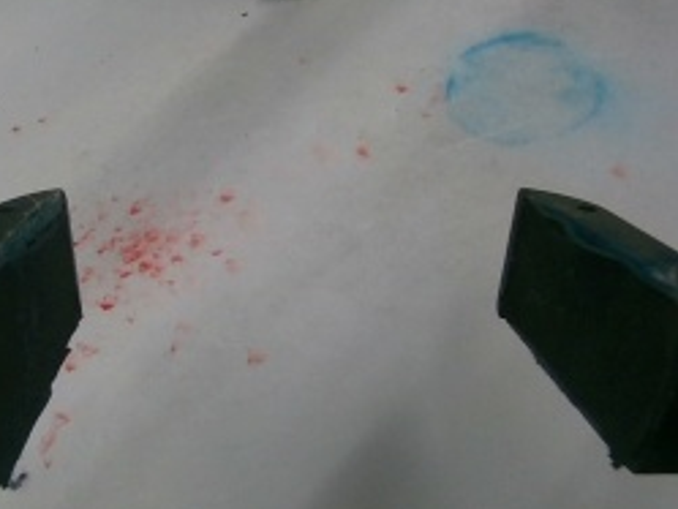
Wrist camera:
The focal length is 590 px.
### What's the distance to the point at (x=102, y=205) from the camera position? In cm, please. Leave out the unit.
19.7

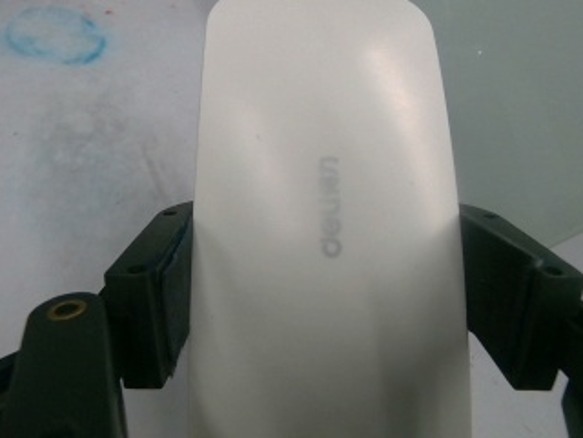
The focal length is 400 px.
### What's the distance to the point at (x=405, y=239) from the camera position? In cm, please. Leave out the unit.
8.6

